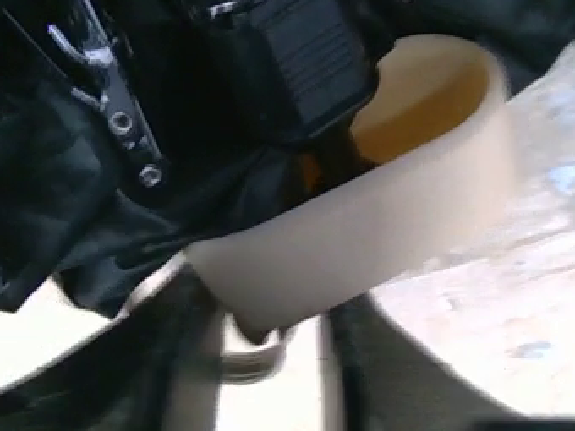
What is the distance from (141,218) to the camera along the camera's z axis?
0.358 ft

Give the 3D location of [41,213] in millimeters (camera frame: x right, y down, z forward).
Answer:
(-35, 0, 106)

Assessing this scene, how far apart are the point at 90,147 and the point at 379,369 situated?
5.0 cm

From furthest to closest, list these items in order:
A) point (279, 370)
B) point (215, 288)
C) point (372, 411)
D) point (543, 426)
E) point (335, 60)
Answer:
point (279, 370) → point (215, 288) → point (335, 60) → point (372, 411) → point (543, 426)

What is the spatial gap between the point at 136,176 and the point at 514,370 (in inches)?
4.62

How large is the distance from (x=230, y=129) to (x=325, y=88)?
17 mm

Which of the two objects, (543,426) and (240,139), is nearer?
(543,426)

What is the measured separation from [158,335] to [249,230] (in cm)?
2.0

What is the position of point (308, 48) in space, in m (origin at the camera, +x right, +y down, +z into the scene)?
(0.003, -0.022, 0.093)

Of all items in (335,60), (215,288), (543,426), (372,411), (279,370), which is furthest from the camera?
(279,370)

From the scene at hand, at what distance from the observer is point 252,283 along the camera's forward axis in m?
0.11

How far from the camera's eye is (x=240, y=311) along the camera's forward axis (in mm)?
119

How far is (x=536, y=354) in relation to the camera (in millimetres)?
177

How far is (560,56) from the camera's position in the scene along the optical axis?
0.401ft

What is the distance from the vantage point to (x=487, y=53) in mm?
108

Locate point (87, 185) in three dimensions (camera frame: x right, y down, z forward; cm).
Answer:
(-2.9, -0.5, 10.5)

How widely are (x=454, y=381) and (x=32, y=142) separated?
0.213ft

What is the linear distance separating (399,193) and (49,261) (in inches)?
2.05

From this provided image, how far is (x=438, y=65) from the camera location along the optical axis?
0.364 feet

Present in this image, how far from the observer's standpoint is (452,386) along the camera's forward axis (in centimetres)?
8.4

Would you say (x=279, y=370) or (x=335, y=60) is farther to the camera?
(x=279, y=370)

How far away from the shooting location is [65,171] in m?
0.10
